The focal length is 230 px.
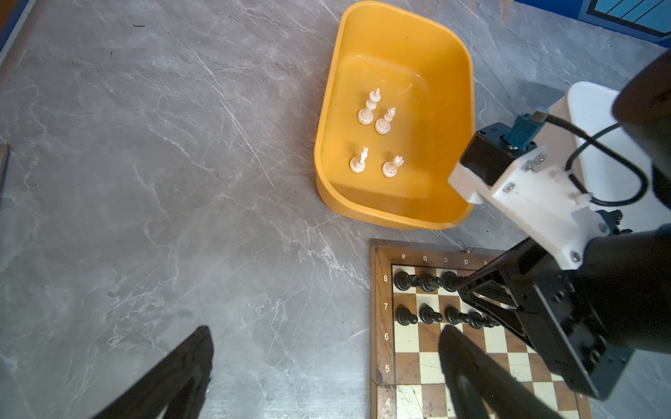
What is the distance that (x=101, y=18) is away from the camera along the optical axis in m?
0.28

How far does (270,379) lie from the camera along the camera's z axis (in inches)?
8.47

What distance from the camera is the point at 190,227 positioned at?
235mm

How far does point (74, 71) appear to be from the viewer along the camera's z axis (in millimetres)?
254

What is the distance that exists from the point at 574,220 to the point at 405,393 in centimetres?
18.9

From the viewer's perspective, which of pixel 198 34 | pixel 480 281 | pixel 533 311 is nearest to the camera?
pixel 533 311

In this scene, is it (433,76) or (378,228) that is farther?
(433,76)

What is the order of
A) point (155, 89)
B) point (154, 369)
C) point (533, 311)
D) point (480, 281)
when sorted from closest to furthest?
1. point (154, 369)
2. point (533, 311)
3. point (480, 281)
4. point (155, 89)

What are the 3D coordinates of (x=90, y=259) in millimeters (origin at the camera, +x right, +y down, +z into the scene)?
(-214, 47, 213)

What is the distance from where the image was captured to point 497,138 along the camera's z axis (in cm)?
15.9

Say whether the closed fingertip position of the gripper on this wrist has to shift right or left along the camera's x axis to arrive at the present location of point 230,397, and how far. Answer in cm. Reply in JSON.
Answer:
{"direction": "left", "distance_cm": 8.3}

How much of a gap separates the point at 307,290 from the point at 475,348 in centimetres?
18.2

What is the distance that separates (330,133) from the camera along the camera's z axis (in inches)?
11.38

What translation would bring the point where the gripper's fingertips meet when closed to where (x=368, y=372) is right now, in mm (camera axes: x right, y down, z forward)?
(41, 103, 138)

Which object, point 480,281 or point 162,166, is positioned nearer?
point 480,281

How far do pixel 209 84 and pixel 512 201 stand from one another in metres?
0.32

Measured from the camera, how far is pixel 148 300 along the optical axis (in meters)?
0.21

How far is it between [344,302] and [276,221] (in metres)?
0.11

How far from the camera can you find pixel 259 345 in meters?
0.22

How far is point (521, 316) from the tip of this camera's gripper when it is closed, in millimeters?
127

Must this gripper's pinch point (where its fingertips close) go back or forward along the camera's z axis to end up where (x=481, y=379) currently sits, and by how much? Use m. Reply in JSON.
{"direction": "back", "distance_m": 0.023}

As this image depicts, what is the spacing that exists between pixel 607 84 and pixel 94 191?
0.80 metres

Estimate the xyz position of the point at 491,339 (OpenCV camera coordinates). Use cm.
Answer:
(17.4, 13.3, 24.9)

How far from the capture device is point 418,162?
30.4cm

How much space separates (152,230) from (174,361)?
197 mm

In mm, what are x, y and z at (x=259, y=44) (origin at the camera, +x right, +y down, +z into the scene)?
(-89, -196, 309)

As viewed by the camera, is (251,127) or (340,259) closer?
(340,259)
